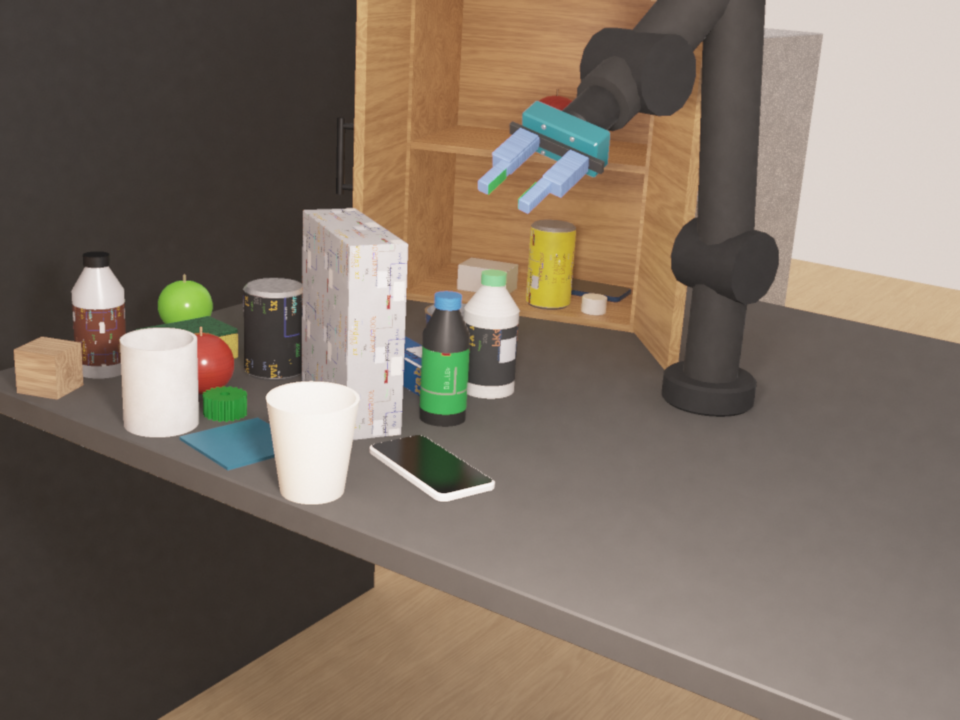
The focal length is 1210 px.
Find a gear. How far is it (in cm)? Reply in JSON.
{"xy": [224, 404], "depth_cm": 131.8}
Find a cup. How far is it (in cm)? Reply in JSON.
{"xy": [312, 438], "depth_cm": 111.1}
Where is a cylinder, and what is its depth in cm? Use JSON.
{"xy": [594, 304], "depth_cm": 175.0}
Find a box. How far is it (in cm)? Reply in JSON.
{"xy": [355, 313], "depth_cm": 124.7}
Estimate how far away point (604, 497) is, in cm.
119.2
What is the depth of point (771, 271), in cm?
139.9
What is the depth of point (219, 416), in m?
1.320
